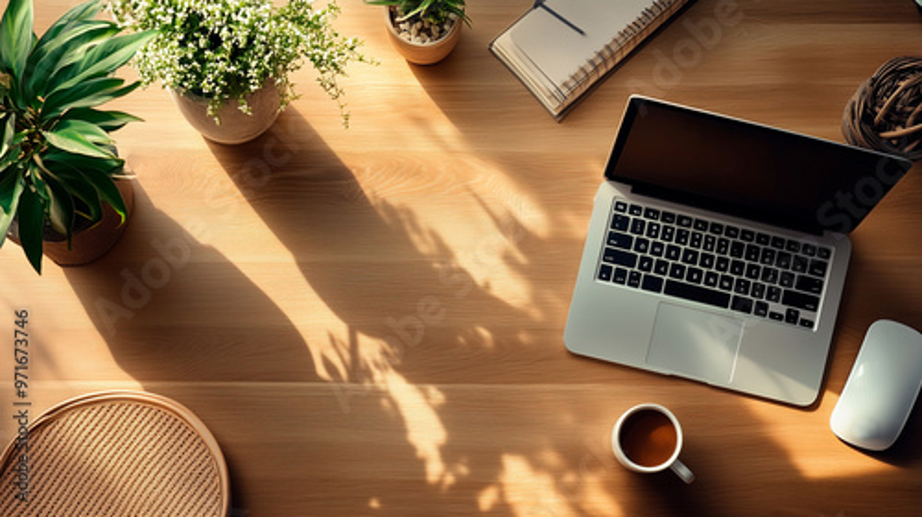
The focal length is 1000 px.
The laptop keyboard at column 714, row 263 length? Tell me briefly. I make the laptop keyboard at column 714, row 263 about 26.3cm.
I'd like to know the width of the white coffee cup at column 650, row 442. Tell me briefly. 8.0cm, roughly.
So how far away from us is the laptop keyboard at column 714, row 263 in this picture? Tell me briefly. 117.6cm.
